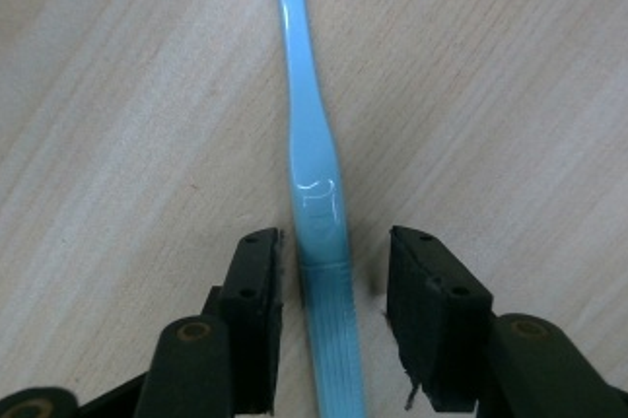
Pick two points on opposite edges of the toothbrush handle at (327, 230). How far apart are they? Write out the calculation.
Actual size ≈ 1.3 cm
Opposite edges: (295, 234), (347, 228)
Size in the image = √((347 - 295)² + (234 - 228)²) = 52 px
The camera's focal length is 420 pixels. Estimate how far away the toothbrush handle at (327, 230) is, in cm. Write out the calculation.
Depth = focal length · actual size / size in the image = 420 · 1.3 / 52 = 10.5 cm
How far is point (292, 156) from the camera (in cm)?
10.3
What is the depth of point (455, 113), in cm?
10.5
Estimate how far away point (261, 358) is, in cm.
7.0
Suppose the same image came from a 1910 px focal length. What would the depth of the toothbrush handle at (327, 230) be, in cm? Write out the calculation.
Depth = focal length · actual size / size in the image = 1910 · 1.3 / 52 = 47.8 cm
